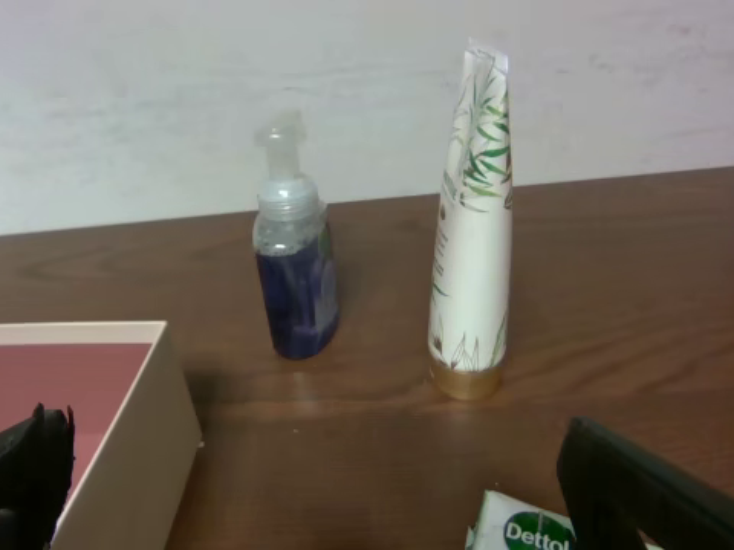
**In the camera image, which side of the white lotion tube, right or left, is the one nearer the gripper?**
Left

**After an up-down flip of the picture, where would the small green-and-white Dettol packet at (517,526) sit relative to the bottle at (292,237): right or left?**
Right

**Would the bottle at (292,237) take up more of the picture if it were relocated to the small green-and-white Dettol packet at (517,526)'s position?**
Yes

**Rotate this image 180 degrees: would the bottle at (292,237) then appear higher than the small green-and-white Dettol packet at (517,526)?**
No

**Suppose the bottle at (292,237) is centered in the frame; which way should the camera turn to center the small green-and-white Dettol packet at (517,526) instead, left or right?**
Right

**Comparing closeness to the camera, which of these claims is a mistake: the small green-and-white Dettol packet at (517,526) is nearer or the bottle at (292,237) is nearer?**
The bottle is nearer

